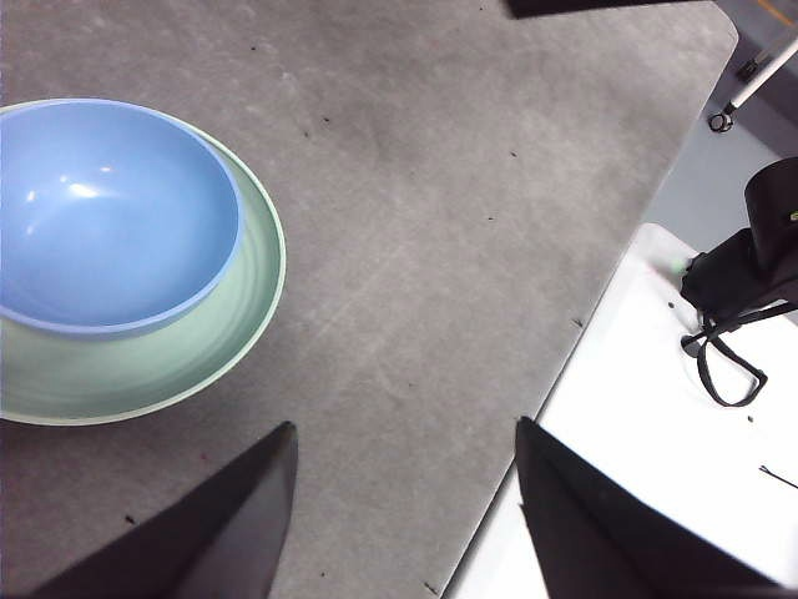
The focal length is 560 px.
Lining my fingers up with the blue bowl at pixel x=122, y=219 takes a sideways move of 15.3cm left.
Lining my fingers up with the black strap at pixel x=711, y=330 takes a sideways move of 24.5cm right.
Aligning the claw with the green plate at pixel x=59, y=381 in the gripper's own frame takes 16.1cm left and 5.5cm down.
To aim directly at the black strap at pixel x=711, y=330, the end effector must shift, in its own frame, down.
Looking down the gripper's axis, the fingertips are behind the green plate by 12.6cm.
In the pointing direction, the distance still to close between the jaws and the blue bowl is 19.4cm.
